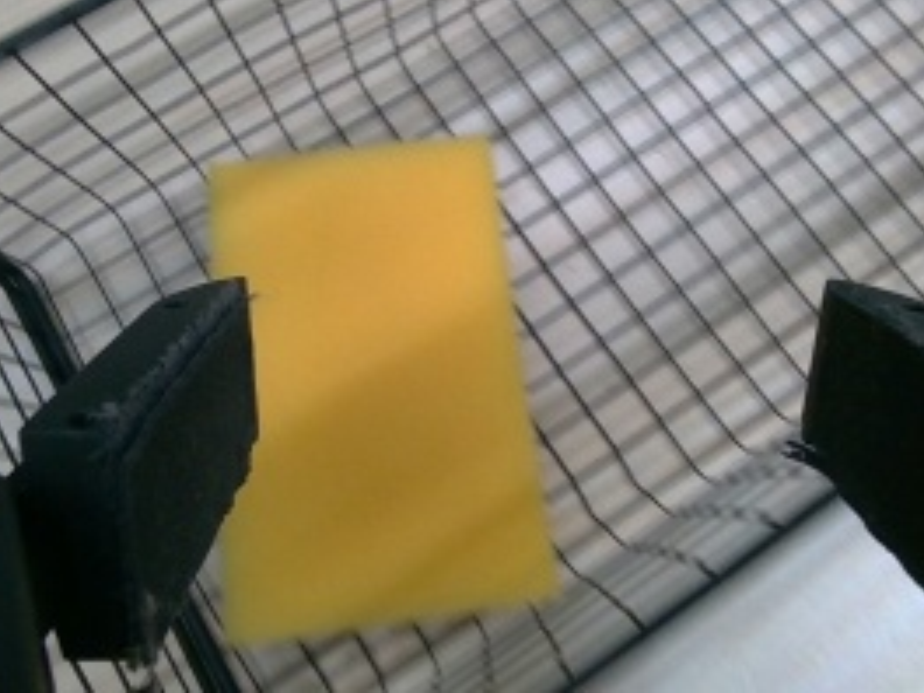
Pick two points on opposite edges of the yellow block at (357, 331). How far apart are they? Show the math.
Actual span ≈ 10.7 cm
Edge pixels: (335, 151), (393, 620)
Span in the image = √((393 - 335)² + (620 - 151)²) = 473 px
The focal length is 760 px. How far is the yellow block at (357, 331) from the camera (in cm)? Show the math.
Distance from the camera = focal length × actual span / span in the image = 760 × 10.7 / 473 = 17.2 cm
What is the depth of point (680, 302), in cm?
20.4
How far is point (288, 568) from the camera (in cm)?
16.0
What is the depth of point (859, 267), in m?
0.206
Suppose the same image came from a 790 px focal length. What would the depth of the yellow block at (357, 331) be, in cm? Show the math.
Distance from the camera = focal length × actual span / span in the image = 790 × 10.7 / 473 = 17.9 cm
